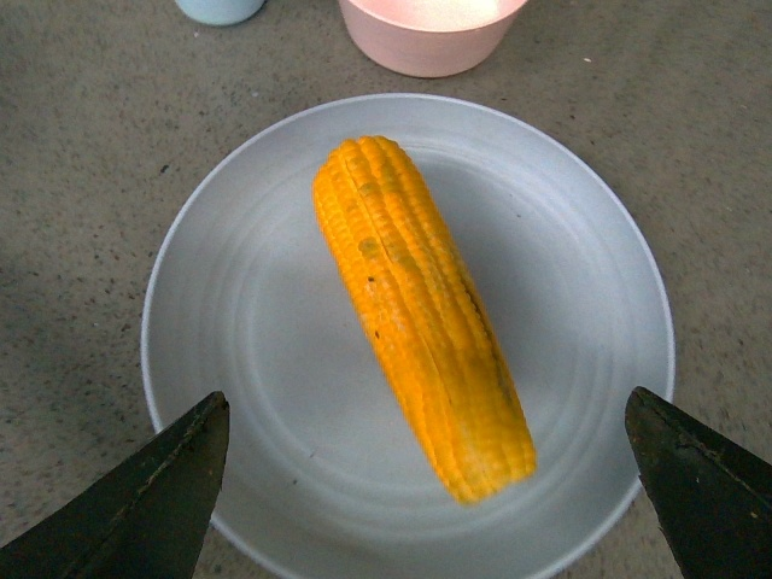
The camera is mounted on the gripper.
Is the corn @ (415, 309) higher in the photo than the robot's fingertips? Yes.
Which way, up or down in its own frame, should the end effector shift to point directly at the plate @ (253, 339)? It's down in the gripper's frame.
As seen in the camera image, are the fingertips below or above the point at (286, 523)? In the camera image, the fingertips are above the point at (286, 523).
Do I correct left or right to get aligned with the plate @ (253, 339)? Should be left.
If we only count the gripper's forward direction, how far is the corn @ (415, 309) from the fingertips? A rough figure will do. Something like 8 centimetres.
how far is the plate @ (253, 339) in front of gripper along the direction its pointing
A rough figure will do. 10 centimetres ahead.
